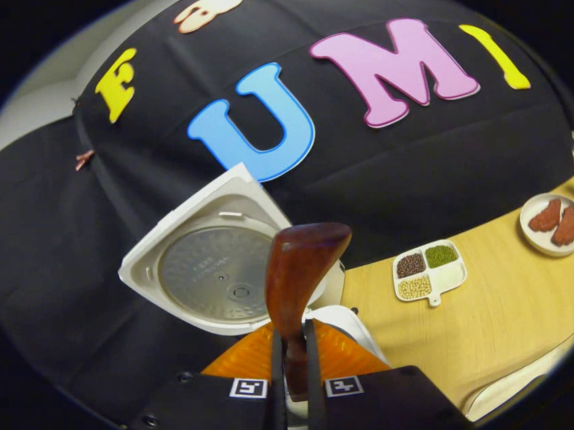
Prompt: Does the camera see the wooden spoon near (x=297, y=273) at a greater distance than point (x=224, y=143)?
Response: nope

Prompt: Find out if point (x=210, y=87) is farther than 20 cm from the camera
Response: yep

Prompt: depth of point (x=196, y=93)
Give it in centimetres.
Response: Somewhere near 51.8 cm.

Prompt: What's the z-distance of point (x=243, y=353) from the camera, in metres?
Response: 0.087 m from the camera.

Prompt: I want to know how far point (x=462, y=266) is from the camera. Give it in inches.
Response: Depth: 12.8 in.

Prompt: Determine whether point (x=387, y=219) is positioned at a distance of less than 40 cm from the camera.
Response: nope

